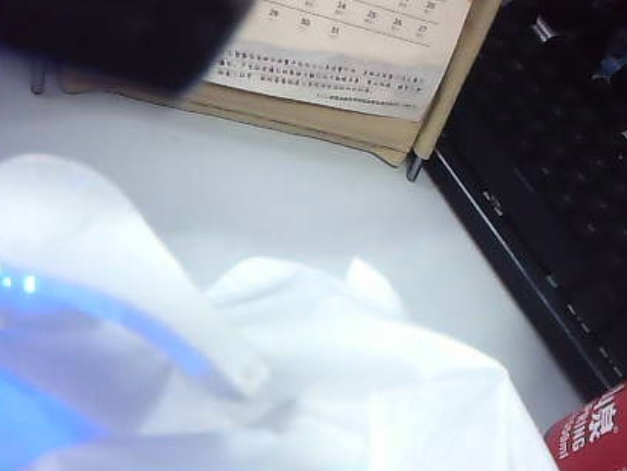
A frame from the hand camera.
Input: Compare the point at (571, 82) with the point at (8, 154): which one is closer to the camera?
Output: point at (8, 154)
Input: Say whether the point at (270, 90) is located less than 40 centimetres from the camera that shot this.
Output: yes
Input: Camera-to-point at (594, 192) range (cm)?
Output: 35.0
